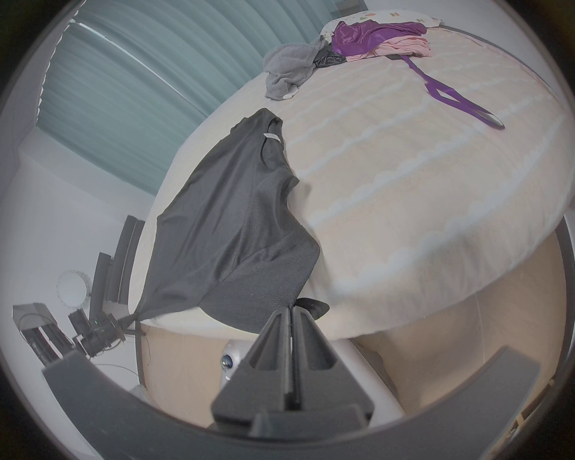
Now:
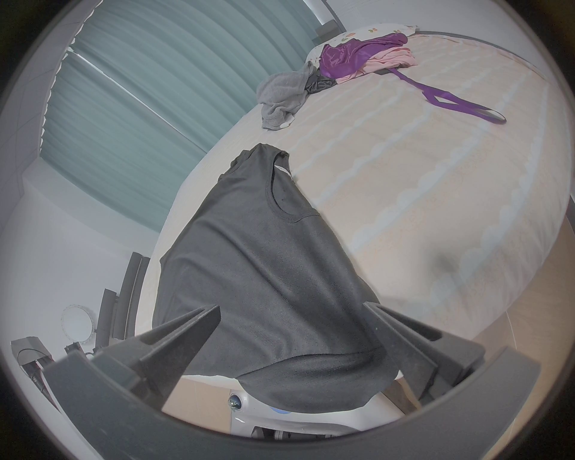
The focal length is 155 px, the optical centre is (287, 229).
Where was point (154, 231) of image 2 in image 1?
[150, 195]
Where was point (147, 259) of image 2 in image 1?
[142, 222]
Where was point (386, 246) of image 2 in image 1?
[356, 217]
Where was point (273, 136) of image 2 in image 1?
[275, 106]
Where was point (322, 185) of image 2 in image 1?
[311, 158]
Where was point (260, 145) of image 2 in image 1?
[260, 110]
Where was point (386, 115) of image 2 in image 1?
[385, 100]
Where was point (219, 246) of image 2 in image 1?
[213, 207]
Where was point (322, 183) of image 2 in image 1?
[312, 156]
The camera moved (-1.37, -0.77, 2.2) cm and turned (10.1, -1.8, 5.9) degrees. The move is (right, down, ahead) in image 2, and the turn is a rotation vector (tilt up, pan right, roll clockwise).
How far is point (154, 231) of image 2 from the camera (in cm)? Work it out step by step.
Same point in image 1: (150, 195)
Lens distortion: too large to triangulate
Depth by eye: about 210.2 cm
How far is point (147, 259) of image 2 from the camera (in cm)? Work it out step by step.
Same point in image 1: (142, 222)
Lens distortion: too large to triangulate
Depth by eye: about 174.0 cm
